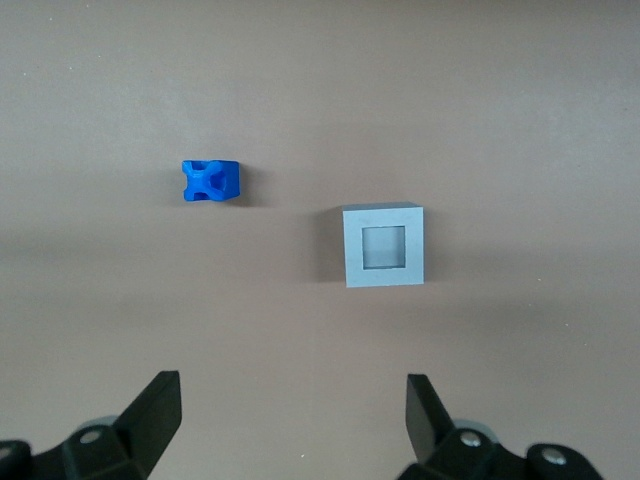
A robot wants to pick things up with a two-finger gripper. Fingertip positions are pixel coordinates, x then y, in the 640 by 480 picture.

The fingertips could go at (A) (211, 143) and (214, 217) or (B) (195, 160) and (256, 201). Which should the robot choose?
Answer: A

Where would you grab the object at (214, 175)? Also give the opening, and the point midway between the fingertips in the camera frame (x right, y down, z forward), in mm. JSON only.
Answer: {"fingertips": [[175, 180], [242, 182]], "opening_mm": 78, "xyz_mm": [-134, -68, 444]}

